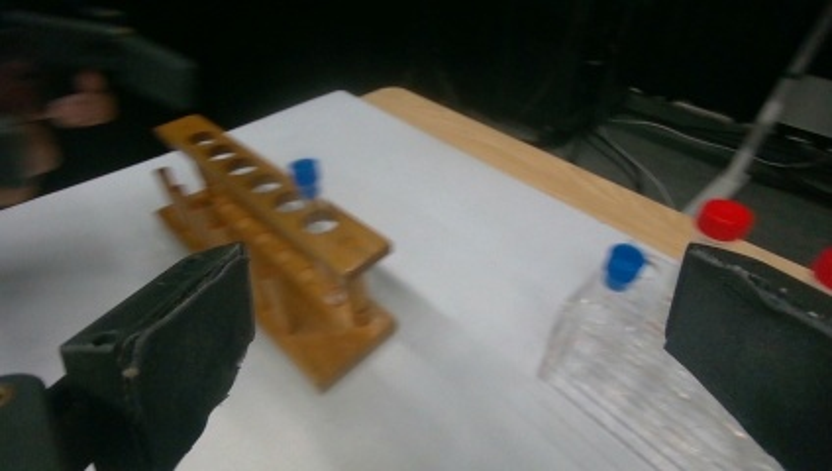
Comparing how far the red-capped vial @ <723, 218> and the wooden rack @ <285, 260> are from the camera, the nearer is the red-capped vial.
The distance between the camera and the blue-capped vial @ <624, 265> comes out to 7.5 inches.
The true width of the blue-capped vial @ <624, 265> is 0.8 inches.
